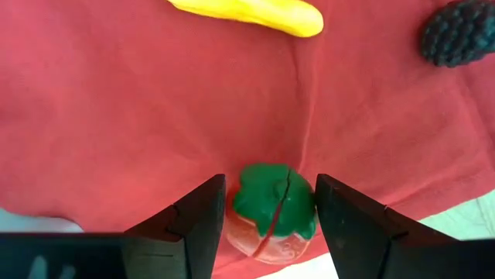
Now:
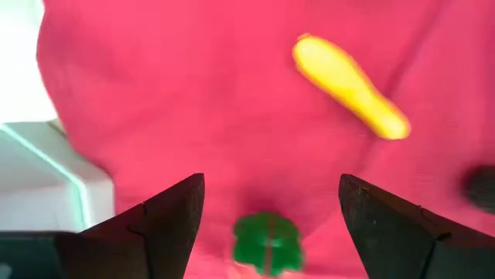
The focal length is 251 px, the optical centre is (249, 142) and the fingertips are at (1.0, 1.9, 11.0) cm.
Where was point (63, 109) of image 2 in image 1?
out of view
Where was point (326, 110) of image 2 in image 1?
[225, 38]
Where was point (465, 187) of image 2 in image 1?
[419, 46]
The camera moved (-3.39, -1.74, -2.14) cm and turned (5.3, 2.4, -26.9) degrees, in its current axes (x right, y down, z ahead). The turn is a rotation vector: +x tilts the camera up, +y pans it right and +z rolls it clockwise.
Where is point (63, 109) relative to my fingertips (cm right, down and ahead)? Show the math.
Match in image 1: out of view, so can't triangulate
Depth ~ 14.5 cm
Right of the camera ~ -10.9 cm
Down from the camera ~ -1.9 cm
From the fingertips = (right, down, depth) - fingertips = (-10.9, -1.9, 14.5) - (1.0, 1.9, 11.0) = (-11.9, -3.8, 3.5) cm
Between the fingers? no
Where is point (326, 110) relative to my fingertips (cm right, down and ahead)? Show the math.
Match in image 1: (225, 38)
Lens distortion: small
Without the rotation = (225, 38) rotated by (-5.3, -2.4, 26.9) degrees = (259, 61)
Shift in x = 259 - 326 = -67 px
Pixels from centre = 259 - 249 = 10 px
Depth = (focal length * move right - pixels from centre * move ahead) / shift = (251 * (-3.39) - 10 * (-2.14)) / (-67) = (-850.89 - (-21.4)) / (-67) = -829.49 / (-67) = 12.4 cm
Right of the camera = (x - centre x) * depth / focal length = (326 - 249) * 12.4 / 251 = 3.8 cm
Down from the camera = (y - centre y) * depth / focal length = (110 - 142) * 12.4 / 251 = -1.6 cm
From the fingertips = (right, down, depth) - fingertips = (3.8, -1.6, 12.4) - (1.0, 1.9, 11.0) = (2.8, -3.5, 1.4) cm
Between the fingers? no
